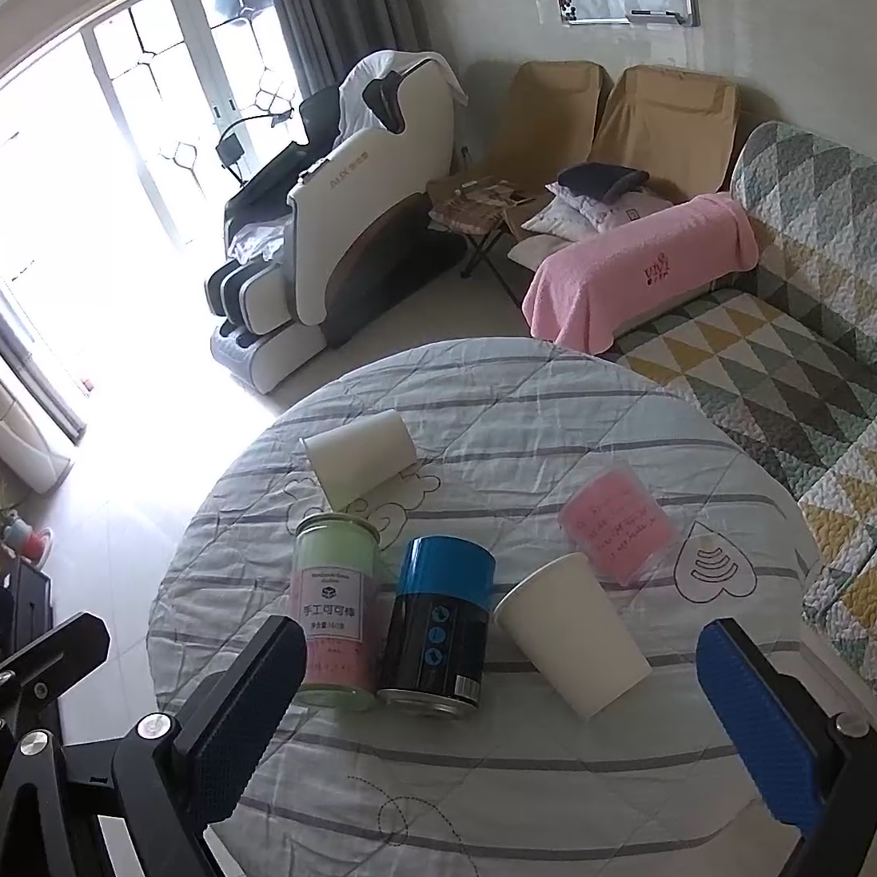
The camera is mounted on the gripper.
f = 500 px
Would the blue-and-black can make it through a 0.11 m-wide passage?
a. No
b. Yes

b

Compare the depth of the blue-and-black can and the pink card; which is closer to the camera?
a. the blue-and-black can
b. the pink card

a

Tell me the distance between the camera and the white paper cup seen at (x=561, y=619).
a. 0.524 m
b. 0.153 m
c. 0.969 m
d. 0.283 m

d

